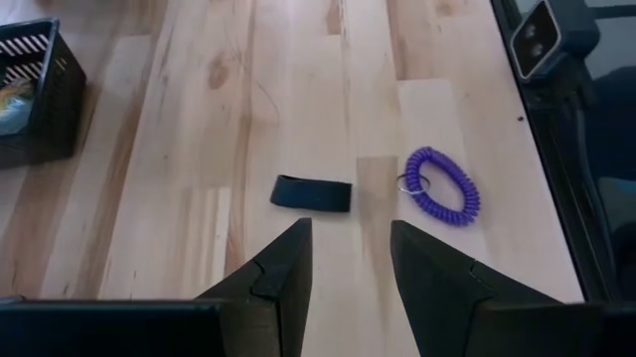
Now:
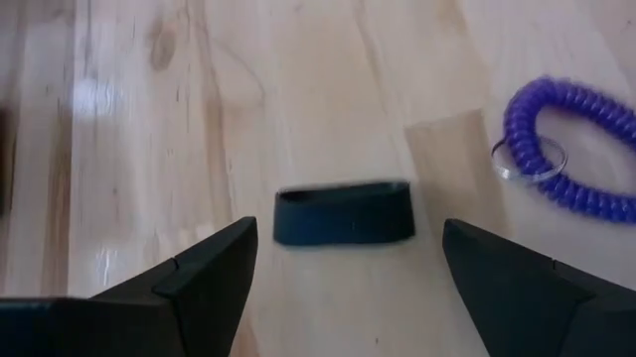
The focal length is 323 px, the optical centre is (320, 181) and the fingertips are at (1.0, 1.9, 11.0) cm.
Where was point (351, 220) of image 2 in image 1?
[317, 195]
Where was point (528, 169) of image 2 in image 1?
[411, 188]
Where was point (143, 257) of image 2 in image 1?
[179, 200]
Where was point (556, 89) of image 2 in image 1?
[432, 154]
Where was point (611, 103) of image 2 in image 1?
[455, 166]
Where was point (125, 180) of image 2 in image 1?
[175, 152]
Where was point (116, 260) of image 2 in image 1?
[159, 200]
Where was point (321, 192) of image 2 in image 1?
[304, 179]
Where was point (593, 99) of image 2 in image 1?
[448, 163]
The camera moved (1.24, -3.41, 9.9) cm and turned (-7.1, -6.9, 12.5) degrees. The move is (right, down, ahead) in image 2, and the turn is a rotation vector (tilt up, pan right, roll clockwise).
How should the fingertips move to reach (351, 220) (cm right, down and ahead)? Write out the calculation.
In image 1: (317, 195)
Lens distortion: small
With the camera's turn undone = (317, 195) rotated by (7.1, 6.9, -12.5) degrees = (355, 151)
Disparity in y = 151 - 220 = -69 px
Pixels from centre = 151 - 181 = -30 px
Depth = (focal length * move down - pixels from centre * move ahead) / disparity = (323 * (-3.41) - (-30) * 9.9) / (-69) = (-1101.43 - (-297)) / (-69) = -804.43 / (-69) = 11.7 cm
Right of the camera = (x - centre x) * depth / focal length = (351 - 320) * 11.7 / 323 = 1.1 cm
Down from the camera = (y - centre y) * depth / focal length = (220 - 181) * 11.7 / 323 = 1.4 cm
From the fingertips = (right, down, depth) - fingertips = (1.1, 1.4, 11.7) - (1.0, 1.9, 11.0) = (0.1, -0.5, 0.7) cm
Between the fingers? maybe
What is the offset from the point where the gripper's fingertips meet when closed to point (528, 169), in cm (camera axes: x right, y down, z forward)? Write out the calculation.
In image 1: (411, 188)
Lens distortion: small
With the camera's turn undone = (411, 188) rotated by (7.1, 6.9, -12.5) degrees = (450, 122)
Disparity in x = 450 - 528 = -78 px
Pixels from centre = 450 - 320 = 130 px
Depth = (focal length * move right - pixels from centre * move ahead) / disparity = (323 * 1.24 - 130 * 9.9) / (-78) = (400.52 - 1287) / (-78) = -886.48 / (-78) = 11.4 cm
Right of the camera = (x - centre x) * depth / focal length = (528 - 320) * 11.4 / 323 = 7.3 cm
Down from the camera = (y - centre y) * depth / focal length = (169 - 181) * 11.4 / 323 = -0.4 cm
From the fingertips = (right, down, depth) - fingertips = (7.3, -0.4, 11.4) - (1.0, 1.9, 11.0) = (6.3, -2.3, 0.4) cm
Between the fingers? no
